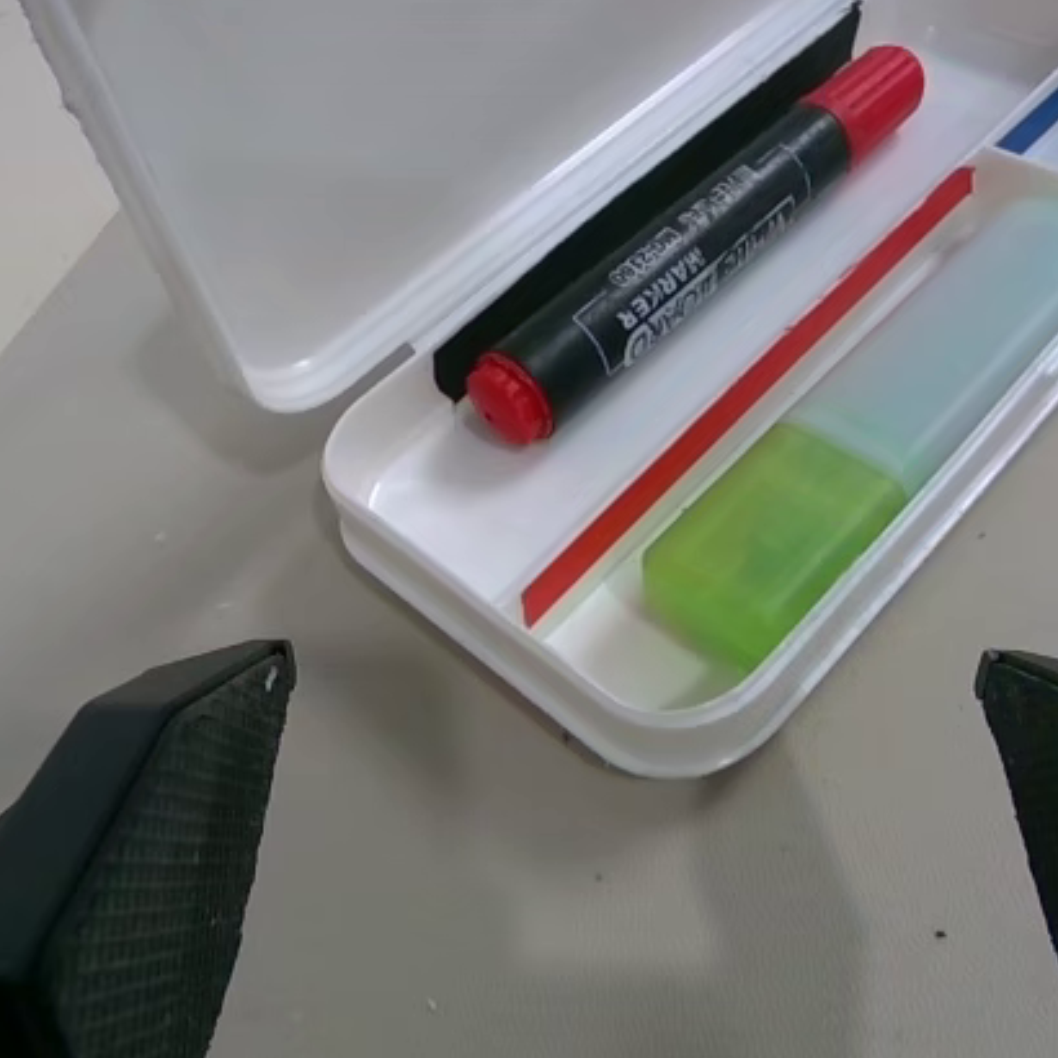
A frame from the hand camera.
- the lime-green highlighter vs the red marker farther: the red marker
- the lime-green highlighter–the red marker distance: 6.3 cm
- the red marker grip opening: 1.7 cm
